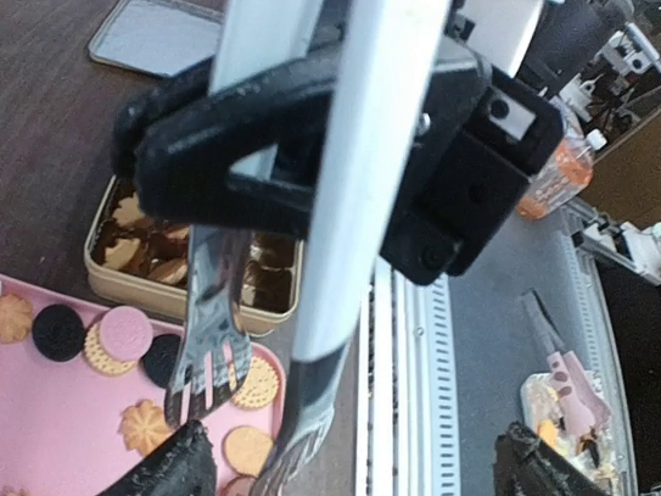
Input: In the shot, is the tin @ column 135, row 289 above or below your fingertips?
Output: In the shot, the tin @ column 135, row 289 is above the fingertips.
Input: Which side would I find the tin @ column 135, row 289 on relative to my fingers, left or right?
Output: The tin @ column 135, row 289? left.
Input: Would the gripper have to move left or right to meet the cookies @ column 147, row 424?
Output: Left, no doubt.
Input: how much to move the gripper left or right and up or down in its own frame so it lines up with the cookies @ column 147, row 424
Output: Move 162 mm left and 160 mm down.
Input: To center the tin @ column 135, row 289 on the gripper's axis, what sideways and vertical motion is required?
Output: Shift 171 mm left and 70 mm down.
